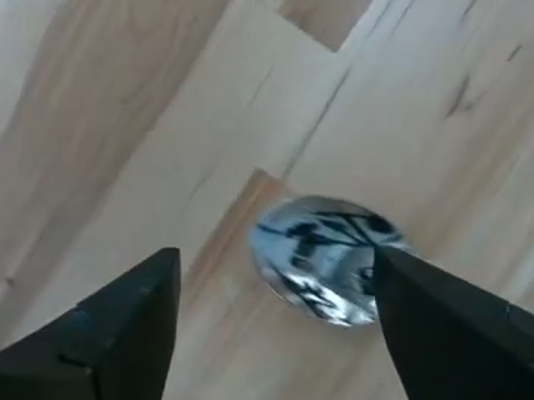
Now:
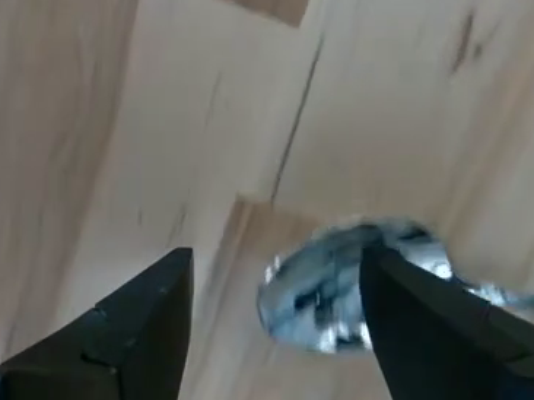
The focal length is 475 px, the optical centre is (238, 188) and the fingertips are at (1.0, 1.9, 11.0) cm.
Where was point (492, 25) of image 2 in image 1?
[481, 91]
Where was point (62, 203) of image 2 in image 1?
[119, 140]
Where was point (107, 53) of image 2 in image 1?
[194, 34]
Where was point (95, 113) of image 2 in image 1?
[170, 75]
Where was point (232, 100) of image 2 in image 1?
[272, 95]
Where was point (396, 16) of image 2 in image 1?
[409, 65]
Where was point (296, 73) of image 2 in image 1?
[326, 87]
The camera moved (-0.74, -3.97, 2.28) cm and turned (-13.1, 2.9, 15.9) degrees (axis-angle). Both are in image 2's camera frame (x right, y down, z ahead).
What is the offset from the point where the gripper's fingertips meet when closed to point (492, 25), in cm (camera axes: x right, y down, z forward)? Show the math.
Match in image 1: (481, 91)
Lens distortion: small
Without the rotation = (481, 91) rotated by (13.1, -2.9, -15.9) degrees = (419, -91)
Shift in y = -91 - 25 = -116 px
Pixels from centre = -91 - 188 = -279 px
Depth = (focal length · move down - pixels from centre · move ahead) / shift = (475 · (-3.97) - (-279) · 2.28) / (-116) = (-1885.75 - (-636.12)) / (-116) = -1249.63 / (-116) = 10.8 cm
Right of the camera = (x - centre x) · depth / focal length = (492 - 238) · 10.8 / 475 = 5.8 cm
Down from the camera = (y - centre y) · depth / focal length = (25 - 188) · 10.8 / 475 = -3.7 cm
Offset = (right, down, depth) - fingertips = (5.8, -3.7, 10.8) - (1.0, 1.9, 11.0) = (4.8, -5.6, -0.2) cm
Would closing now pinch that exact spot? no
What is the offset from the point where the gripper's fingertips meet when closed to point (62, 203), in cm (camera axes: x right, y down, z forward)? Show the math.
Match in image 1: (119, 140)
Lens distortion: small
Without the rotation = (119, 140) rotated by (13.1, -2.9, -15.9) degrees = (63, 66)
Shift in y = 66 - 203 = -137 px
Pixels from centre = 66 - 188 = -122 px
Depth = (focal length · move down - pixels from centre · move ahead) / shift = (475 · (-3.97) - (-122) · 2.28) / (-137) = (-1885.75 - (-278.16)) / (-137) = -1607.59 / (-137) = 11.7 cm
Right of the camera = (x - centre x) · depth / focal length = (62 - 238) · 11.7 / 475 = -4.3 cm
Down from the camera = (y - centre y) · depth / focal length = (203 - 188) · 11.7 / 475 = 0.4 cm
Offset = (right, down, depth) - fingertips = (-4.3, 0.4, 11.7) - (1.0, 1.9, 11.0) = (-5.3, -1.5, 0.7) cm
Would closing now pinch that exact spot? no
